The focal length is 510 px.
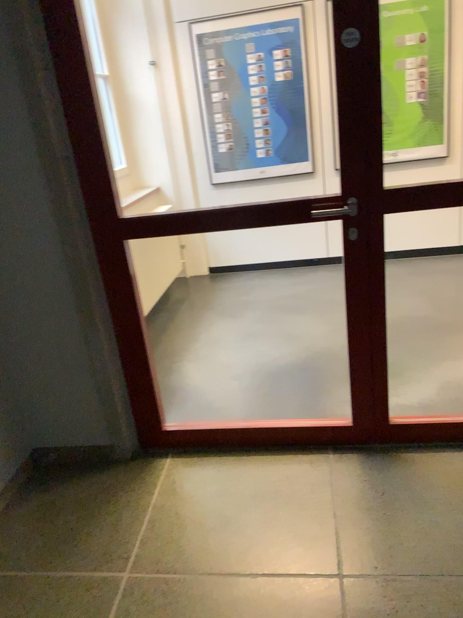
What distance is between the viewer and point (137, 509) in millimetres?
2043

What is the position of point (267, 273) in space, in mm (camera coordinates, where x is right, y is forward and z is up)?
(340, 4684, 268)

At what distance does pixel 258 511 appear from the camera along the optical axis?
6.39ft

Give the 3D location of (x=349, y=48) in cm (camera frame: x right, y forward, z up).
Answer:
(40, 173, 86)

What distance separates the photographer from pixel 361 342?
206cm

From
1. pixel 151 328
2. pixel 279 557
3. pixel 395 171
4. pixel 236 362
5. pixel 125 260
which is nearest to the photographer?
pixel 279 557

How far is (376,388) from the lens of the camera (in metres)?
2.15

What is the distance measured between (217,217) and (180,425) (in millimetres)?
1099

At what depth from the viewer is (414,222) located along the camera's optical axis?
4.58 m

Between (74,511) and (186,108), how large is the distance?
3410mm

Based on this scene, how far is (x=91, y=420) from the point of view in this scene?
235 centimetres

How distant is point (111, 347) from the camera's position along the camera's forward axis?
221 centimetres

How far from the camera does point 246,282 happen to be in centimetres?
453

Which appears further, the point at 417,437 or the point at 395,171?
the point at 395,171

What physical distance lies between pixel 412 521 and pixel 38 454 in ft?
5.43

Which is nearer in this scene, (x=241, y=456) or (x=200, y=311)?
(x=241, y=456)

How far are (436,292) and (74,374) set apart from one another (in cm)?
271

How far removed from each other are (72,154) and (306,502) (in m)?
1.59

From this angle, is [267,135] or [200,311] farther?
[267,135]

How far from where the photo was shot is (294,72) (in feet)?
13.7

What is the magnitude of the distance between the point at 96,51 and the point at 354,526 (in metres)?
4.06

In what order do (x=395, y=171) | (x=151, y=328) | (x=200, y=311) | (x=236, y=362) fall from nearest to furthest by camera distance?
(x=236, y=362) < (x=151, y=328) < (x=200, y=311) < (x=395, y=171)

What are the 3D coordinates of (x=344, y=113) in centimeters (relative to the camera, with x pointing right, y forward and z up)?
(40, 180, 66)
